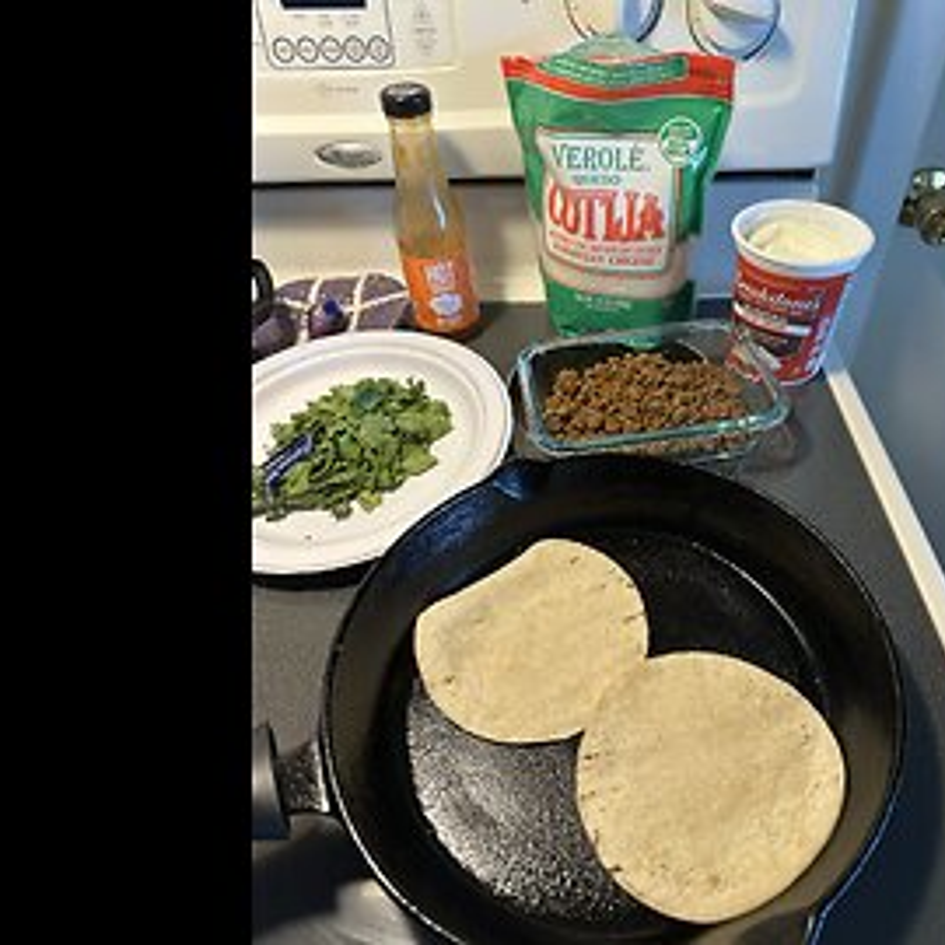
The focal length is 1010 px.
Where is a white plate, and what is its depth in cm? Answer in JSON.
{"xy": [418, 491], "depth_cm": 65.3}
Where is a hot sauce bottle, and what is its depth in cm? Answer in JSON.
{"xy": [428, 218], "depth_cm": 71.6}
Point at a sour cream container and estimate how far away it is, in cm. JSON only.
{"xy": [796, 278], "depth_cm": 65.4}
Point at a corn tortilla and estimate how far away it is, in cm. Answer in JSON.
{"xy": [708, 785], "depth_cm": 56.4}
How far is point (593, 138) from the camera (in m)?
0.66
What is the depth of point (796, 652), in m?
0.61
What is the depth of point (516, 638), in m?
0.62
